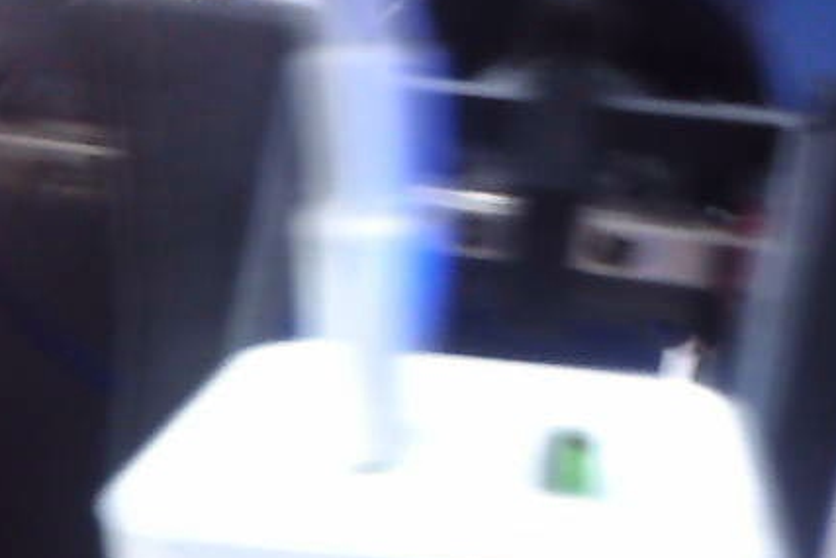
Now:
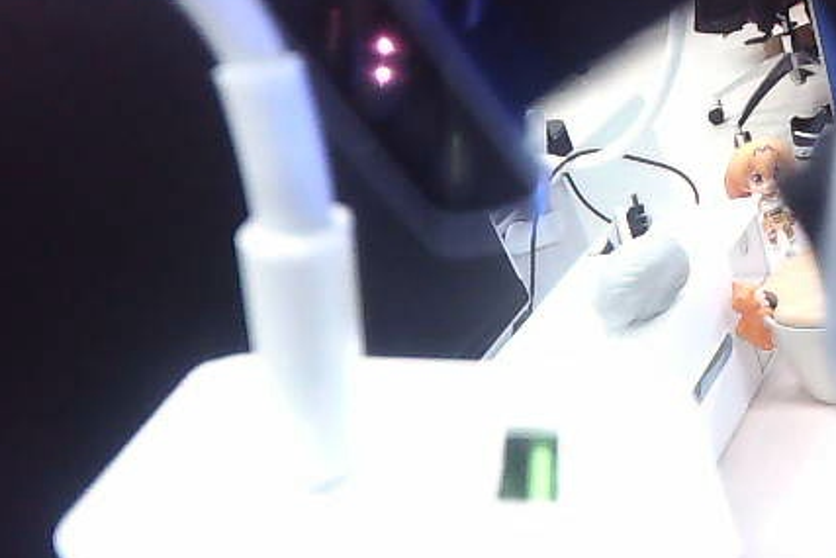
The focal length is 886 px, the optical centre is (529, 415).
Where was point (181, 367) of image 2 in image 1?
hidden
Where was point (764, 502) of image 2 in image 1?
hidden
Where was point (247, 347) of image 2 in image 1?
hidden
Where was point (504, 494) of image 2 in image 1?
moved
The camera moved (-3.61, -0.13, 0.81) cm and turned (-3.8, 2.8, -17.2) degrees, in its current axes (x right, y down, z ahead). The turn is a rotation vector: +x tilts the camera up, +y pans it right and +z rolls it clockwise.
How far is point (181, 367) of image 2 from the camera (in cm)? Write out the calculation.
In image 1: hidden, so can't triangulate
Estimated depth ≈ 34.5 cm
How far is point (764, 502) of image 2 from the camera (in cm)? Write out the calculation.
In image 1: hidden, so can't triangulate
Estimated depth ≈ 57.6 cm
